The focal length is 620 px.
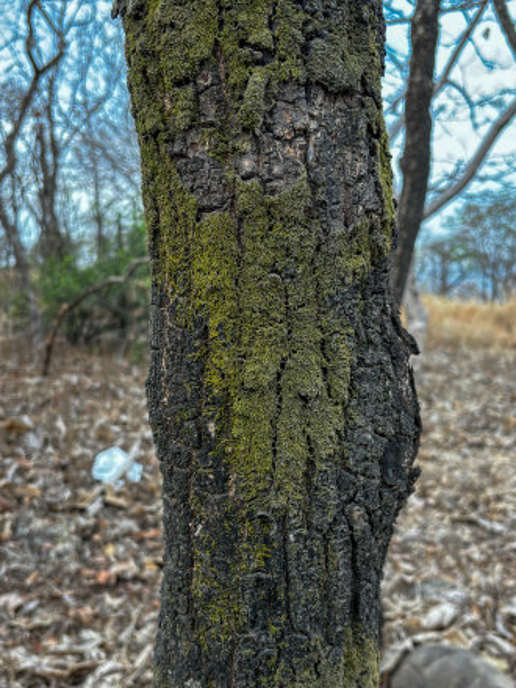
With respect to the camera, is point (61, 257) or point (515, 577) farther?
point (61, 257)

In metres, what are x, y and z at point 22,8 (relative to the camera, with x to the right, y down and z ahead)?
(-1.78, -2.52, 5.00)

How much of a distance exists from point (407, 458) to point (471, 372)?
7259 millimetres

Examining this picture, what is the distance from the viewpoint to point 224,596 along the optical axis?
896 millimetres

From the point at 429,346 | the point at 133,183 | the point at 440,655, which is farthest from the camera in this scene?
the point at 429,346

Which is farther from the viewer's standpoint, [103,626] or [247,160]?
[103,626]

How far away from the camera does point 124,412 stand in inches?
199

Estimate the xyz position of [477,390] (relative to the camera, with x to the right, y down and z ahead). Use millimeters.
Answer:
(2498, 527, 6971)

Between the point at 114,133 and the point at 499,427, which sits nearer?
the point at 499,427

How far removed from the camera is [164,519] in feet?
3.26

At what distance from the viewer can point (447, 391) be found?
6882mm

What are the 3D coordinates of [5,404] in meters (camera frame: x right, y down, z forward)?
(-1.90, 0.46, 4.74)

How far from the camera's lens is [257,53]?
2.81 ft

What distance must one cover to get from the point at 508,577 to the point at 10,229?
16.0 feet

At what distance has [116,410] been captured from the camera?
5014mm

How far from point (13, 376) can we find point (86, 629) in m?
3.24

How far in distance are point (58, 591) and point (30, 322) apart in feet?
12.9

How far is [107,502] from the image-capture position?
12.0 feet

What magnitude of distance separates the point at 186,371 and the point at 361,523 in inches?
13.4

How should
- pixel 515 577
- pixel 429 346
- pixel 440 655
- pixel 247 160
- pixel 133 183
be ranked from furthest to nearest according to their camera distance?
pixel 429 346 → pixel 133 183 → pixel 515 577 → pixel 440 655 → pixel 247 160

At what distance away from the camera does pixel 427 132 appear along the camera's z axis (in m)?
2.31

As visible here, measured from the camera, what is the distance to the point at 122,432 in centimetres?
465

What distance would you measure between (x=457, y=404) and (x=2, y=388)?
172 inches
